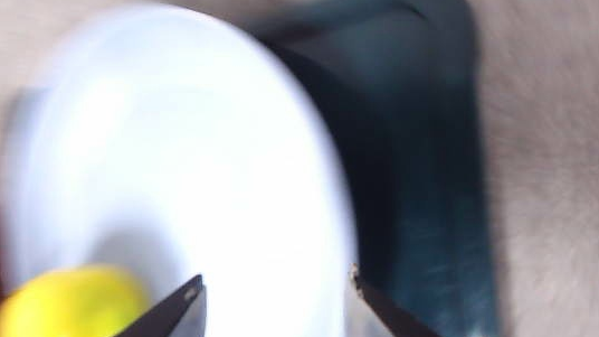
Should the end effector go left or right so it's aligned with the black tray at <382, 56>? Right.
Sideways, where's the lemon at <67, 311> compared to the fingertips, in centimeters? 8.6 cm left.
In the direction the gripper is pointing, how far off is the black tray at <382, 56>, in centimeters? Around 8.3 cm.
How much more forward travel do the fingers need to be level with the lemon at <67, 311>, in centimeters? Around 7.1 cm.
